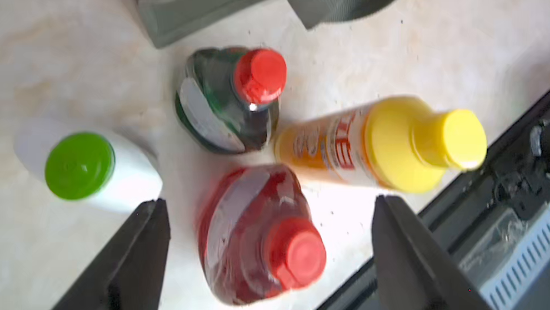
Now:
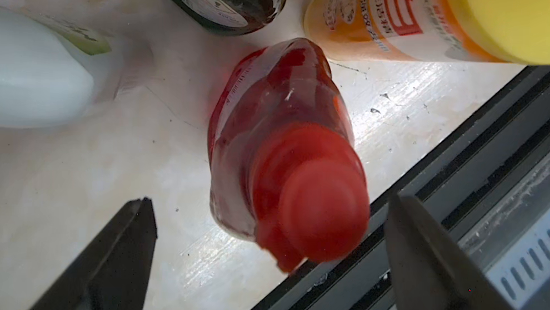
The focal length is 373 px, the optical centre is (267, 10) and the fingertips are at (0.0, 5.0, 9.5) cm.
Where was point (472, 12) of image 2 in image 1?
[377, 162]
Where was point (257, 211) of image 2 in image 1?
[270, 263]
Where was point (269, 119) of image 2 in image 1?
[271, 216]
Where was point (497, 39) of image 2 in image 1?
[388, 177]
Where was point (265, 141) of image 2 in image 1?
[272, 226]
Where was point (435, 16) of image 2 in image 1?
[361, 161]
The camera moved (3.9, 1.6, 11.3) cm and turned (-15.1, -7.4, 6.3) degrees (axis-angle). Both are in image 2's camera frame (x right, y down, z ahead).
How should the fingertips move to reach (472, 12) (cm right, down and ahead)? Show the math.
In image 1: (377, 162)
Lens distortion: small
With the camera's turn undone = (377, 162) rotated by (15.1, 7.4, -6.3) degrees = (433, 46)
Disparity in x = 433 − 472 = -39 px
Pixels from centre = 433 − 267 = 166 px
Depth = (focal length × move right − pixels from centre × move ahead) / disparity = (373 × 3.9 − 166 × 11.3) / (-39) = (1454.7 − 1875.8) / (-39) = -421.1 / (-39) = 10.8 cm
Right of the camera = (x − centre x) × depth / focal length = (472 − 267) × 10.8 / 373 = 5.9 cm
Down from the camera = (y − centre y) × depth / focal length = (12 − 10) × 10.8 / 373 = 0.1 cm
Offset = (right, down, depth) − fingertips = (5.9, 0.1, 10.8) − (0.0, 5.0, 9.5) = (5.9, -4.9, 1.3) cm
Would the fingertips close on that exact spot? no
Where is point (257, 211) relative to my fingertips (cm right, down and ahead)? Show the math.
In image 1: (270, 263)
Lens distortion: small
With the camera's turn undone = (270, 263) rotated by (15.1, 7.4, -6.3) degrees = (335, 137)
Disparity in x = 335 − 257 = 78 px
Pixels from centre = 335 − 267 = 68 px
Depth = (focal length × move right − pixels from centre × move ahead) / disparity = (373 × 3.9 − 68 × 11.3) / 78 = (1454.7 − 768.4) / 78 = 686.3 / 78 = 8.8 cm
Right of the camera ≈ -0.2 cm
Down from the camera ≈ 4.4 cm
Offset = (right, down, depth) − fingertips = (-0.2, 4.4, 8.8) − (0.0, 5.0, 9.5) = (-0.2, -0.6, -0.7) cm
Would the fingertips close on that exact spot? yes
